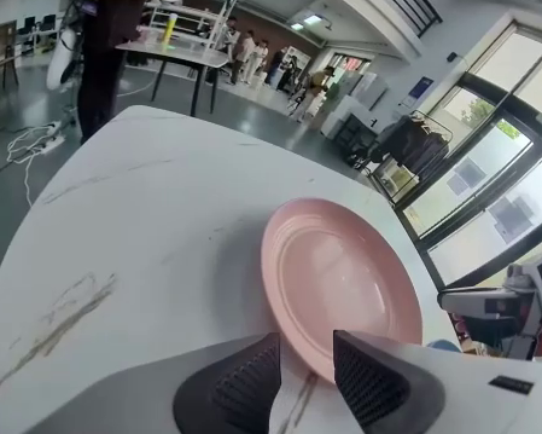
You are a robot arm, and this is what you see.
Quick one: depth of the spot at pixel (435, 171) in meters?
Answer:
About 2.13 meters.
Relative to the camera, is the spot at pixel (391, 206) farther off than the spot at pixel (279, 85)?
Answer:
No.
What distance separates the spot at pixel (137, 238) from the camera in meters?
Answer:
About 0.16 meters.
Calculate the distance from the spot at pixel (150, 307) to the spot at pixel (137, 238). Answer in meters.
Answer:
About 0.07 meters.
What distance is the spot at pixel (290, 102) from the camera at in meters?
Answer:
About 4.83 meters.
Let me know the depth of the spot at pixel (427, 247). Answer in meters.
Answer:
About 2.05 meters.
